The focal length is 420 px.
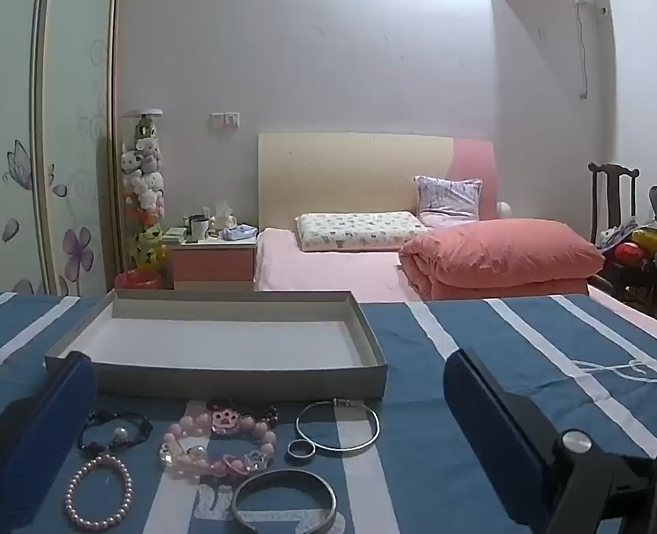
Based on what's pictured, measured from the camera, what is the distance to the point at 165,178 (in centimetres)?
229.2

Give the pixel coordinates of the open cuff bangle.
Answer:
[284, 504]

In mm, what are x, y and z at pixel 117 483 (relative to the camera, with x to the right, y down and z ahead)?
(-142, 156, 240)

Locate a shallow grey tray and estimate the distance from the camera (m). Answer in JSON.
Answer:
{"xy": [232, 381], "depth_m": 0.350}

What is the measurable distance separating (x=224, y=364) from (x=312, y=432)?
0.461 ft

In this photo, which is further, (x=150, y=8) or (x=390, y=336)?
(x=150, y=8)

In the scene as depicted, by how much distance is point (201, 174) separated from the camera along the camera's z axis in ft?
7.608

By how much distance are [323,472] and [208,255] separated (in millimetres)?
1937

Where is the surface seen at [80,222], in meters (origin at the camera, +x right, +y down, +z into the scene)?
(-1.222, -0.209, 1.816)

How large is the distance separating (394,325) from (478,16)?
8.522ft

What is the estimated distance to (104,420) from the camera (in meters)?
0.304

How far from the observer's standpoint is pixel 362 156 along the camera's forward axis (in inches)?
92.90

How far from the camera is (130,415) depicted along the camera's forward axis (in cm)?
31.8

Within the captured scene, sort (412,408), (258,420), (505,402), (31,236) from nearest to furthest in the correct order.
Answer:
(505,402), (258,420), (412,408), (31,236)

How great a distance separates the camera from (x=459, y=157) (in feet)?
7.957

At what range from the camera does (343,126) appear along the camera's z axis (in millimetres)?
2360

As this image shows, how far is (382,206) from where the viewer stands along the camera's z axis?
2.425 meters

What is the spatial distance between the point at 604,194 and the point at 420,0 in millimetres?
1710

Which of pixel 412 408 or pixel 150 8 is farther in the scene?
pixel 150 8
